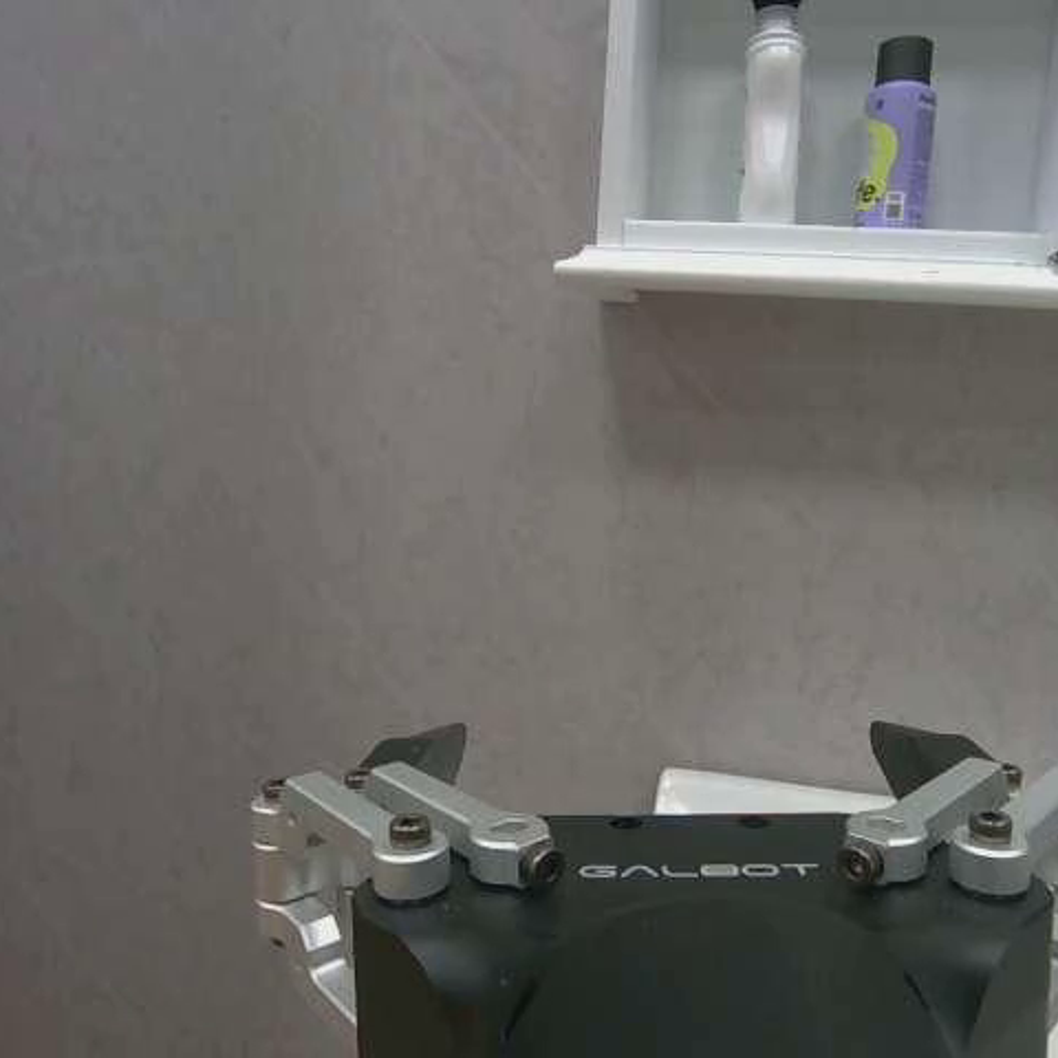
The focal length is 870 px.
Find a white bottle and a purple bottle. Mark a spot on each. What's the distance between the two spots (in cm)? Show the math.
White bottle: at (776, 49), depth ≈ 53.8 cm
Purple bottle: at (893, 188), depth ≈ 54.1 cm
Gap in the image plane ≈ 11.4 cm
Depth gap = 54.1 − 53.8 = 0.3 cm
Distance = √(gap in the image plane² + depth gap²) = √(11.4² + 0.3²) = 11.4 cm
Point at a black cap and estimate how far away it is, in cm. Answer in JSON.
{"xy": [909, 56], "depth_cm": 53.1}
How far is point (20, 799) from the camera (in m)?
0.81
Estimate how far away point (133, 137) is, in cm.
69.0
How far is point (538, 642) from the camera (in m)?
0.70
